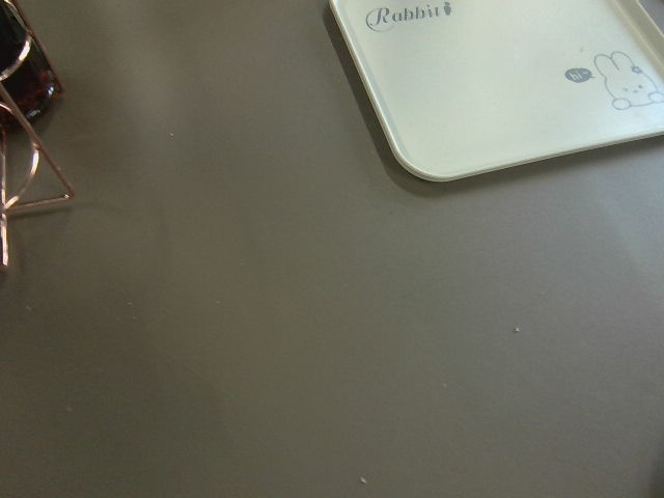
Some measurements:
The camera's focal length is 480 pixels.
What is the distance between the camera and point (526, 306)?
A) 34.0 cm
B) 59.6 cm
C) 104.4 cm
A
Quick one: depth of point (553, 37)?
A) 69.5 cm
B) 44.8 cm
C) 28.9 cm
B
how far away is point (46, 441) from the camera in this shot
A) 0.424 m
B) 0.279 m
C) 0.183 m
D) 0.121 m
B
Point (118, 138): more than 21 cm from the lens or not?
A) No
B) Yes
B
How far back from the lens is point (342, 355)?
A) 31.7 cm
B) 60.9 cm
A
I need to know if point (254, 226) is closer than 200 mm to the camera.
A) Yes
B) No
B
